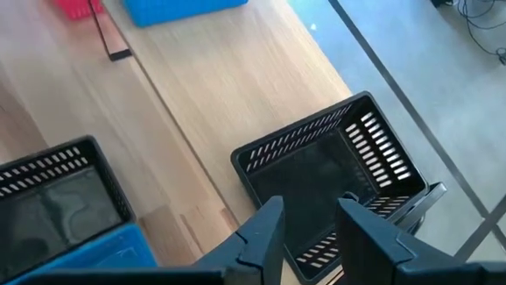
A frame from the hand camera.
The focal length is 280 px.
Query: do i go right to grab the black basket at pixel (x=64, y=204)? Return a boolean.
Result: false
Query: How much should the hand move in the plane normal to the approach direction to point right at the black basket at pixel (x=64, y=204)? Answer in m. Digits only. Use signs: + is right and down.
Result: -0.268, 0.109
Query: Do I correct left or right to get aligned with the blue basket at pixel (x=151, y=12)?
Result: left
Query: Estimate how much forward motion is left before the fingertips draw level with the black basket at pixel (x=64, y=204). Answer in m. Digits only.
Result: 0.191
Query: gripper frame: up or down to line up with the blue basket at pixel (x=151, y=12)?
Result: up
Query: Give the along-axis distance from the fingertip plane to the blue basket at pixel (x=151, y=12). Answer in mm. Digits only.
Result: 208
